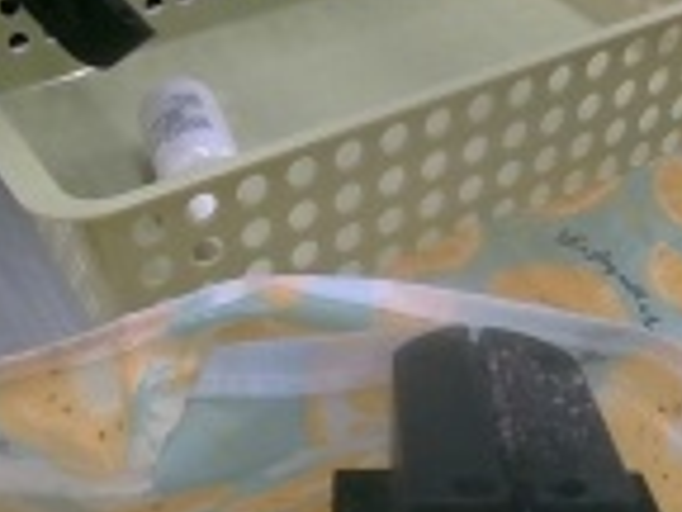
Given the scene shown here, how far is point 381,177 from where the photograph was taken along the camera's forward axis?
300mm

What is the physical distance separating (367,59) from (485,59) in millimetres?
52

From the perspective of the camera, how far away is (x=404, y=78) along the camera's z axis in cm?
44.9

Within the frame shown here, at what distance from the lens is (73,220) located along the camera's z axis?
25.4 centimetres

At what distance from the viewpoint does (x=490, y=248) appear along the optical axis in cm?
33.4

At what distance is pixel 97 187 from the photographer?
1.309 ft

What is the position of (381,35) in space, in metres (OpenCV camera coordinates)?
(0.019, -0.098, 0.474)

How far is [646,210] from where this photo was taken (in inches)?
13.59

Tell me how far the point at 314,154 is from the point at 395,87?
0.171 meters

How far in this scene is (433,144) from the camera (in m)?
0.303

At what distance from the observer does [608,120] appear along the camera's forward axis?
33.6 cm

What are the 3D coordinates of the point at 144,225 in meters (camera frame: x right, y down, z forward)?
(-0.050, -0.007, 0.268)

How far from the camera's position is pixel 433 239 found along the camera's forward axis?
0.330 metres

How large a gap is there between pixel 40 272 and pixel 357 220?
12.3 centimetres

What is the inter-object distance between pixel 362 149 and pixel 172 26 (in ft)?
0.676

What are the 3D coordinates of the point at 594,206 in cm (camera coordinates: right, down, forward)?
(8.6, -1.6, 34.7)
